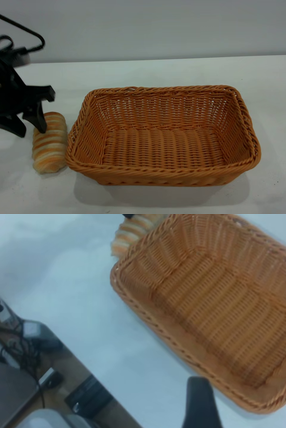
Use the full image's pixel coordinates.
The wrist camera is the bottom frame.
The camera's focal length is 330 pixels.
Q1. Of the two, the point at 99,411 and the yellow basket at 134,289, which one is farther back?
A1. point at 99,411

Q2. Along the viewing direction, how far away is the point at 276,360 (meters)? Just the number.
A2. 0.463

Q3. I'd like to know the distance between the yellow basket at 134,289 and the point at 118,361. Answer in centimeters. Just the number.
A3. 11.9

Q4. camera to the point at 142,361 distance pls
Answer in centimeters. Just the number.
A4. 51.4

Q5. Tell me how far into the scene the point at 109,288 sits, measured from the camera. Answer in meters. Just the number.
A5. 0.566

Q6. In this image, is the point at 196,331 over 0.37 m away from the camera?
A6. Yes.

